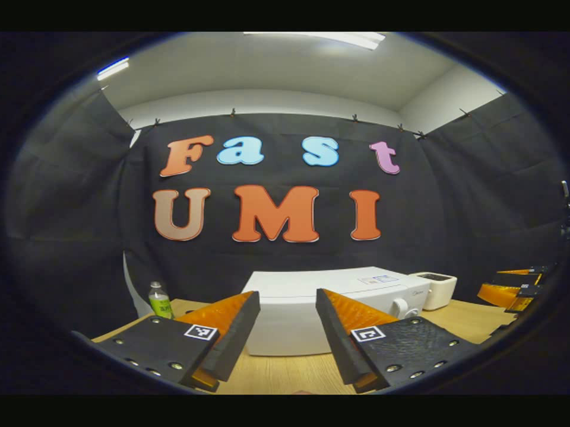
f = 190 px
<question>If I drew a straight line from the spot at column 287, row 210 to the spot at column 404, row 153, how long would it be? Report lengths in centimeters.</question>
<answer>69.5 cm</answer>
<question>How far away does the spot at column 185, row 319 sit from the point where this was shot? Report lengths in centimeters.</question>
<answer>8.6 cm</answer>
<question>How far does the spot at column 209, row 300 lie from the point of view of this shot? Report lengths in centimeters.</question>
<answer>68.8 cm</answer>
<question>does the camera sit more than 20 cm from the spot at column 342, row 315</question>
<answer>no</answer>
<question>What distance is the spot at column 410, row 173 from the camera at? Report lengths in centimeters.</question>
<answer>76.5 cm</answer>
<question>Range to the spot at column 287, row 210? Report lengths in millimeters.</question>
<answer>744 mm</answer>
